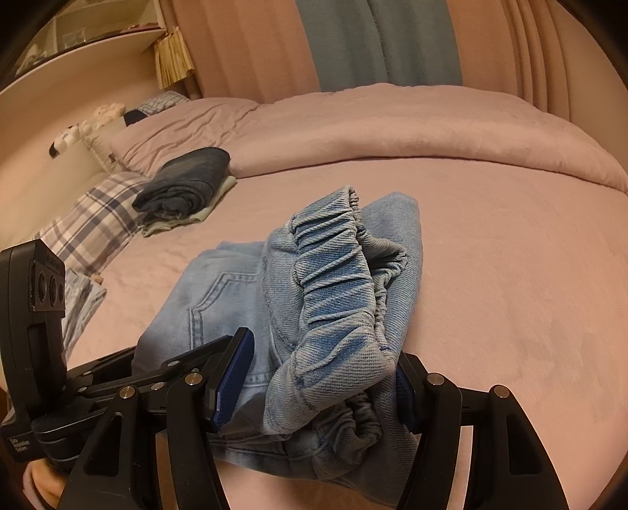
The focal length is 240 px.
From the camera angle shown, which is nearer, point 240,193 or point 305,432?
point 305,432

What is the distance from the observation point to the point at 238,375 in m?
0.09

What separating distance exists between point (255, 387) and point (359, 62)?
1.39m

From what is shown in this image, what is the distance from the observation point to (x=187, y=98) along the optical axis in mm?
1053

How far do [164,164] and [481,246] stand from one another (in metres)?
0.74

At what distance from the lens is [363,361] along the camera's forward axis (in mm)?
76

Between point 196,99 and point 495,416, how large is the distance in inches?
71.43

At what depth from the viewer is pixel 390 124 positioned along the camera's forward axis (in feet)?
1.33

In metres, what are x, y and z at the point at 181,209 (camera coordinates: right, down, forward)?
(-0.276, -0.120, 0.449)

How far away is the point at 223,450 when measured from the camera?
10.7cm

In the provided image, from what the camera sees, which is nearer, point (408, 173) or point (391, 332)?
point (391, 332)

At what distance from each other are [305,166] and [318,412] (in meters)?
0.50

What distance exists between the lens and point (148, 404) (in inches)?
2.43

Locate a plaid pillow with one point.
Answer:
(90, 220)

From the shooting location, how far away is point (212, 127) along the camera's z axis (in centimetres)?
88.9

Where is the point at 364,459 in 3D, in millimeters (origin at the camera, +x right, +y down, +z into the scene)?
(25, 96, 92)

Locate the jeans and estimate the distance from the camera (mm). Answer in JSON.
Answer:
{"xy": [334, 294], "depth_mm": 95}

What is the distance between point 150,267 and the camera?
0.39 metres

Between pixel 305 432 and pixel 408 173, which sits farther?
pixel 408 173
